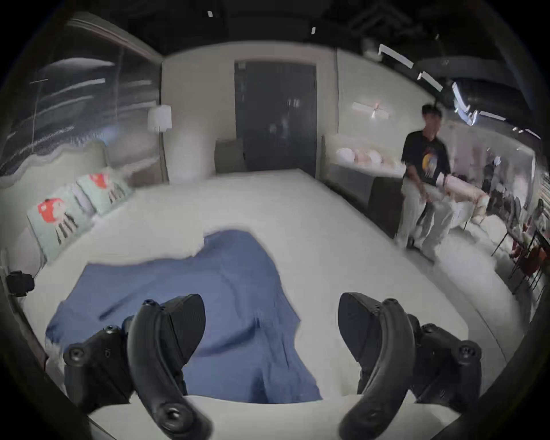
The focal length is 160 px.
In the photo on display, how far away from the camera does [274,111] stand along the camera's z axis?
2415 millimetres

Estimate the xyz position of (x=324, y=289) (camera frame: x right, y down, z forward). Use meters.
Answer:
(0.103, 0.144, 0.314)

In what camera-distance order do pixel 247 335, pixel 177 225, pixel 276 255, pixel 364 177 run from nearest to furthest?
pixel 247 335 → pixel 276 255 → pixel 177 225 → pixel 364 177

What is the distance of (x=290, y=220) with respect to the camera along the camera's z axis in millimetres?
585

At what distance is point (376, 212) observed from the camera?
5.002ft

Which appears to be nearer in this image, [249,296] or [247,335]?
[247,335]

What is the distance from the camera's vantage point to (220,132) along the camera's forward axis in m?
2.421

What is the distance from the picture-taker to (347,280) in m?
0.330

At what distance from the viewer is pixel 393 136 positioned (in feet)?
9.105

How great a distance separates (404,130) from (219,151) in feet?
13.539

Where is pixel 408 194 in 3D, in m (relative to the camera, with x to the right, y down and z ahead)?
(1.077, -0.213, 1.023)

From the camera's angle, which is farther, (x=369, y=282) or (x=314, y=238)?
(x=314, y=238)

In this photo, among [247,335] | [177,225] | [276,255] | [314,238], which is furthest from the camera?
[177,225]

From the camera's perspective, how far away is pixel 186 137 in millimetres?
2329

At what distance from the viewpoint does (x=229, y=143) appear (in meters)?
1.862

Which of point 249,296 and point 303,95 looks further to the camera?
point 303,95

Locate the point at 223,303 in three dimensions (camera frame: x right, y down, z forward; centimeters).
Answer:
(-9.7, 15.4, 27.0)

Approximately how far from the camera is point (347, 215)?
2.015ft

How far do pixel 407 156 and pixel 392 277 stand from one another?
1.254 meters

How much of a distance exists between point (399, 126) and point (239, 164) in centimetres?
379.8

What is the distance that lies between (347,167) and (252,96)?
6.494 feet

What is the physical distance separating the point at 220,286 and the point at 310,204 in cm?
53.1

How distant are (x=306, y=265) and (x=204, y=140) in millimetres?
2848
